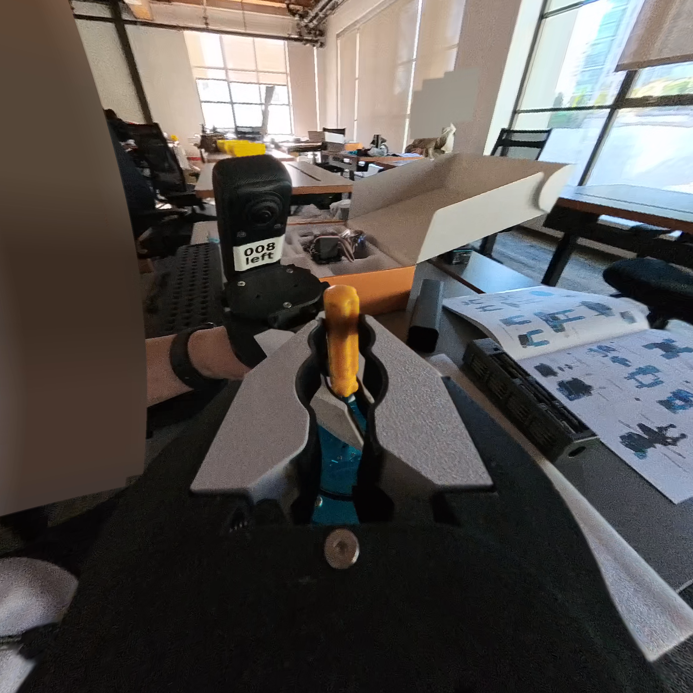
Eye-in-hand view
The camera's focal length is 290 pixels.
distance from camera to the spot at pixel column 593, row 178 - 302.4 centimetres
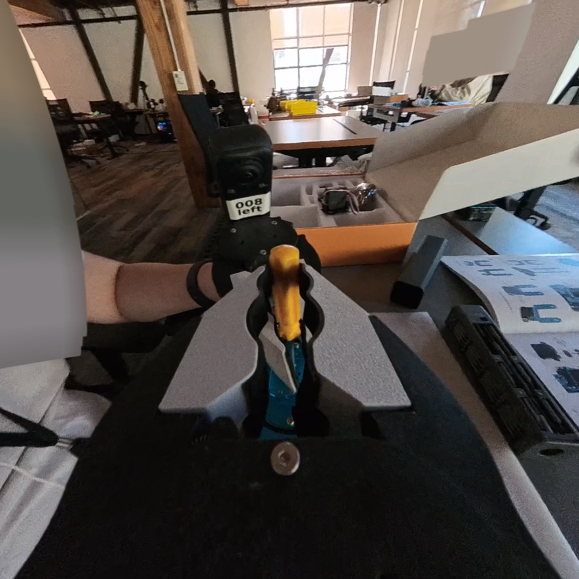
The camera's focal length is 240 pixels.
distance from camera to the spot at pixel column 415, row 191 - 51.9 centimetres
